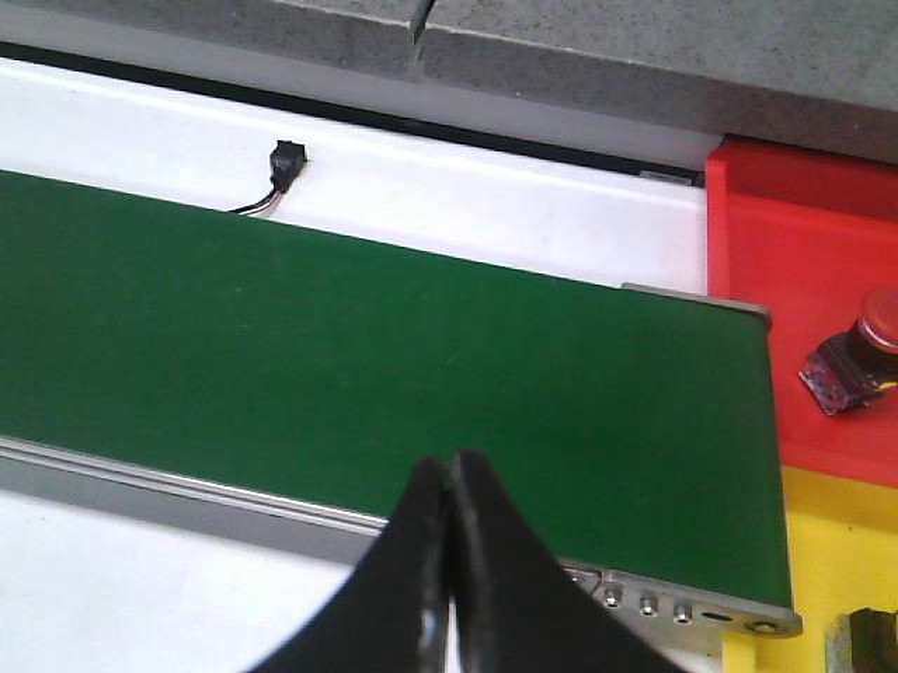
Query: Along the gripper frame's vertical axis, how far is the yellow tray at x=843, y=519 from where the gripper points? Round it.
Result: 0.15 m down
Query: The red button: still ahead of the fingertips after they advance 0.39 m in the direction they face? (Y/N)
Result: N
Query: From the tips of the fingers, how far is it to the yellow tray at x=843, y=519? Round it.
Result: About 0.33 m
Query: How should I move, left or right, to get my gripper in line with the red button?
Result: Right
